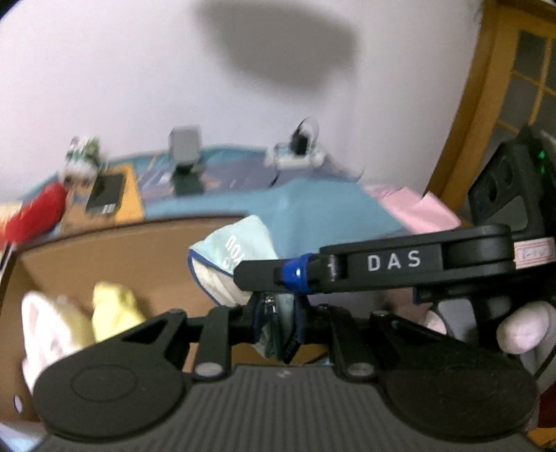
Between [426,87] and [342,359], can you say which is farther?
[426,87]

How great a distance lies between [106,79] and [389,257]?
0.638 metres

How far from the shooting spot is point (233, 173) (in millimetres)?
629

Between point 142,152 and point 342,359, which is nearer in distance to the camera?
point 342,359

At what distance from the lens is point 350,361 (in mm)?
62

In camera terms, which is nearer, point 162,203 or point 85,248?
point 85,248

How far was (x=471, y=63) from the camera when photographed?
0.923 m

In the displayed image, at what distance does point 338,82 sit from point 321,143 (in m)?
0.217

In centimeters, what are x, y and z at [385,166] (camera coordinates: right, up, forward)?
(44.5, 28.8, 108.1)

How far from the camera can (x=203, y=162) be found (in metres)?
0.649

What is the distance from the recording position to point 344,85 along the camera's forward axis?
0.721 meters

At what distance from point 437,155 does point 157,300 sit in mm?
1521

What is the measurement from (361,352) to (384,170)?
45.47 inches

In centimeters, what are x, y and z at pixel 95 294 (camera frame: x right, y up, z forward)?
(-21.0, -7.0, 22.1)

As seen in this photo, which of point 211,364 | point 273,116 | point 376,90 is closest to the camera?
point 211,364

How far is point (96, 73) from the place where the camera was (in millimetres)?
372

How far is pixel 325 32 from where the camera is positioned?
0.572m

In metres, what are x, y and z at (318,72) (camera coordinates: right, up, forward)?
(0.093, 0.464, 0.654)

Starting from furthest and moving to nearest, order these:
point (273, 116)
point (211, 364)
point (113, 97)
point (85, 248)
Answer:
point (273, 116), point (113, 97), point (85, 248), point (211, 364)

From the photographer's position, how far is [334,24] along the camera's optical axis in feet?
1.846

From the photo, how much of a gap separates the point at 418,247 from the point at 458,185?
1653mm

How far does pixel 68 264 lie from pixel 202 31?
0.547 m

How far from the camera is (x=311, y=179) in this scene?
2.160ft
